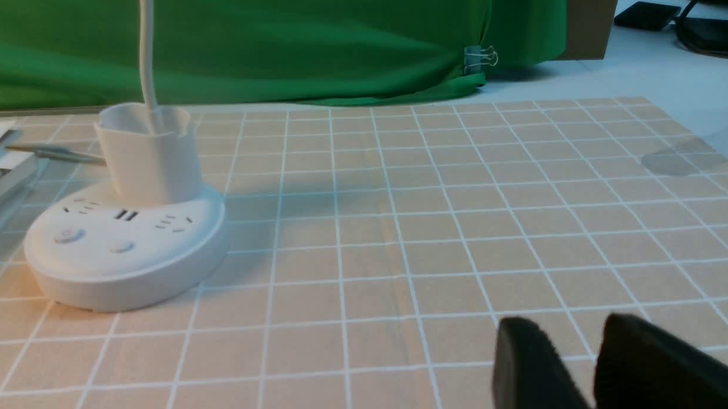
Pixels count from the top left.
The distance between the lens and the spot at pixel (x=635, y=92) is 66.2 cm.
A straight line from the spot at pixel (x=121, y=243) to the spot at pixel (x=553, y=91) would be 53.0 cm long.
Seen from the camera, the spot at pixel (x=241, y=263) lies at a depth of 38.1 cm.
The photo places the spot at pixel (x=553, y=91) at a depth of 66.5 cm.
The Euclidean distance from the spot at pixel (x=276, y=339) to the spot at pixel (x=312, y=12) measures 41.1 cm.
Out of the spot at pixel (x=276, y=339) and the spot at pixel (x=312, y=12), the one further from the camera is the spot at pixel (x=312, y=12).
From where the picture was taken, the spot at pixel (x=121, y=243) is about 34.6 cm away.
